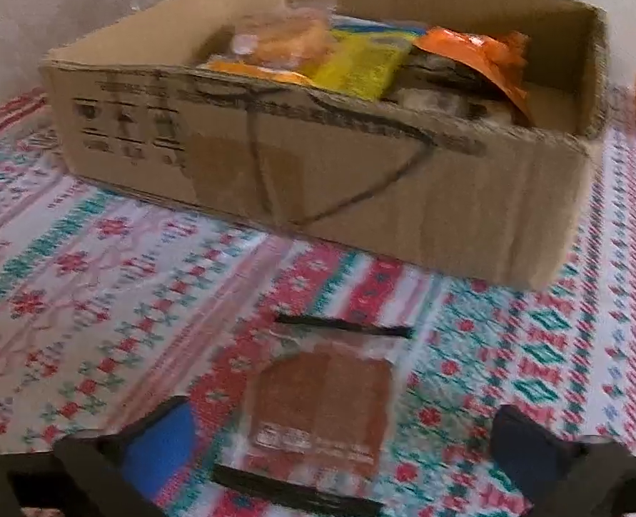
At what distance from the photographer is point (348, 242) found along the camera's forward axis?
0.208 meters

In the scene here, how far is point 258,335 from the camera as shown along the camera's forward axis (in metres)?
0.185

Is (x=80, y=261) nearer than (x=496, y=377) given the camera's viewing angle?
No

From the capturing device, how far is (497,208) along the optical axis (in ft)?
0.546

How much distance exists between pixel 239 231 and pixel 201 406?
0.090 meters

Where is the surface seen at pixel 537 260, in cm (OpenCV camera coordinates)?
(7.5, 0.0, 17.1)

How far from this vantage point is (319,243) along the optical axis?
221 millimetres

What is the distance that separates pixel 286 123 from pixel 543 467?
13.6cm

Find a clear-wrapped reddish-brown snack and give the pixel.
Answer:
(319, 408)

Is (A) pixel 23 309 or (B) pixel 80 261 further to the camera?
(B) pixel 80 261

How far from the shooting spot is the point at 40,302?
200mm

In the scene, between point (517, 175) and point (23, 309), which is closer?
point (517, 175)

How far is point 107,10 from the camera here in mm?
572

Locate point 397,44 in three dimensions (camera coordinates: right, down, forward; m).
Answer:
(0.049, -0.135, 0.313)

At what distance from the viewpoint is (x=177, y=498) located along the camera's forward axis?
0.449ft

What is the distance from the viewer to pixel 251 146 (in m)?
0.196

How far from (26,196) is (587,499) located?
0.292m

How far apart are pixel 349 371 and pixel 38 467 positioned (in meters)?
0.109
